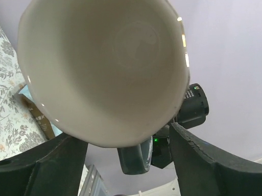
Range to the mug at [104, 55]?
12.1 centimetres
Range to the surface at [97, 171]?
85.7 centimetres
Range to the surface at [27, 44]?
8.6 centimetres
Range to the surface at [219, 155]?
8.4 centimetres
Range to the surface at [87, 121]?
10.9 centimetres
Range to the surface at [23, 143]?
52.1 centimetres
